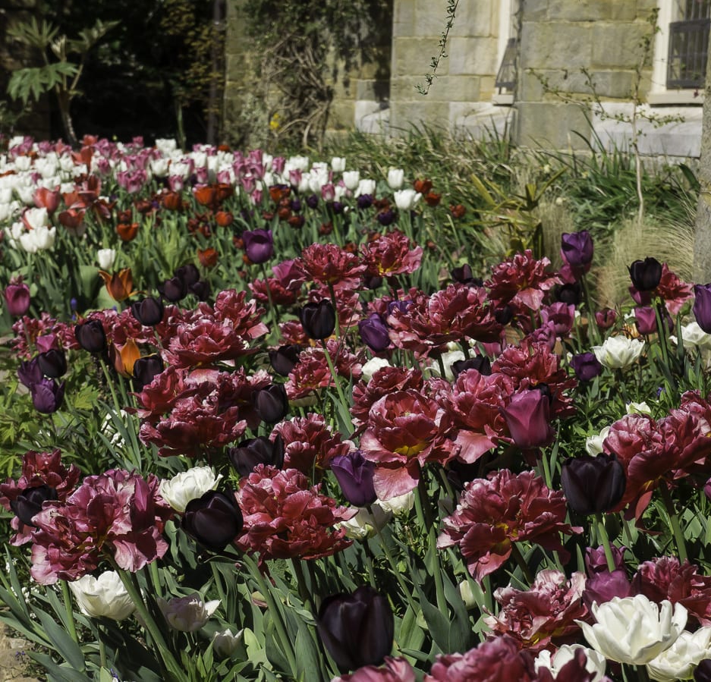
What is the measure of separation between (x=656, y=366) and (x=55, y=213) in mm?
4128

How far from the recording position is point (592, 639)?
3.79ft

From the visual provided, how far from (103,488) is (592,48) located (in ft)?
26.5

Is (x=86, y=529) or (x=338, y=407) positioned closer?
(x=86, y=529)

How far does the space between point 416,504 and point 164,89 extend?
1603cm

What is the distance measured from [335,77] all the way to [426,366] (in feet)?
35.9

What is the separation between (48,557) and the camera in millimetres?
1589

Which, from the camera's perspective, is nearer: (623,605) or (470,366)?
(623,605)

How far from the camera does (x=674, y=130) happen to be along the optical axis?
780cm

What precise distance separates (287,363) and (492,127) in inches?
332

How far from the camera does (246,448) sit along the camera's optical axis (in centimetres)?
175

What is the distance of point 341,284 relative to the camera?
2762 millimetres

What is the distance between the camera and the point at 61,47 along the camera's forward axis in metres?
12.9

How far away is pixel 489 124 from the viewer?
10.7m

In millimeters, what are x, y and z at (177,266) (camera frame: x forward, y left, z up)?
(5246, 973, 408)

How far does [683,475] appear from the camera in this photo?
1527mm

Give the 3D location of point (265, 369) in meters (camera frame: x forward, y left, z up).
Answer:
(4.02, 0.38, -0.12)

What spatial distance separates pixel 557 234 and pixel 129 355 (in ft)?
10.7

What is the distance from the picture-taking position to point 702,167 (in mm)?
3296

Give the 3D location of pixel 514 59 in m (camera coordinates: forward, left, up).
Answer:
(10.58, -1.76, 3.11)

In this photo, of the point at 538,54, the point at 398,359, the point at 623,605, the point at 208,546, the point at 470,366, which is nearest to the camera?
the point at 623,605

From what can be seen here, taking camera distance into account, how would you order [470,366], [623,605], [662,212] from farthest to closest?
[662,212] → [470,366] → [623,605]

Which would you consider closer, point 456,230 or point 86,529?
point 86,529
